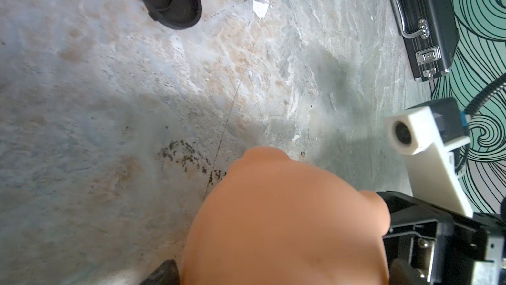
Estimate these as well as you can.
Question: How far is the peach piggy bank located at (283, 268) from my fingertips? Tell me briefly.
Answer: The peach piggy bank located at (283, 268) lies roughly 2.3 centimetres from the fingertips.

